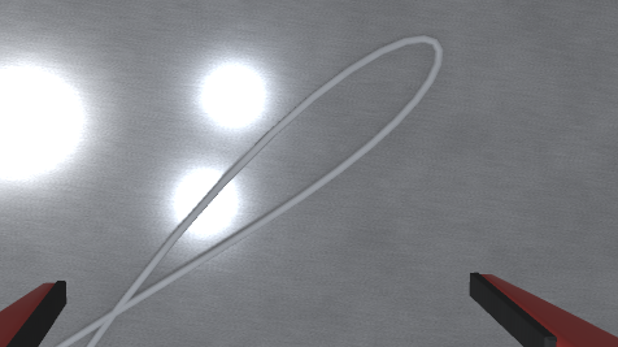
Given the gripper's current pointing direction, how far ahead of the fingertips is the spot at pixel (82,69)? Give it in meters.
0.246 m from the fingertips.
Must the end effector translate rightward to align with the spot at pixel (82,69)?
No
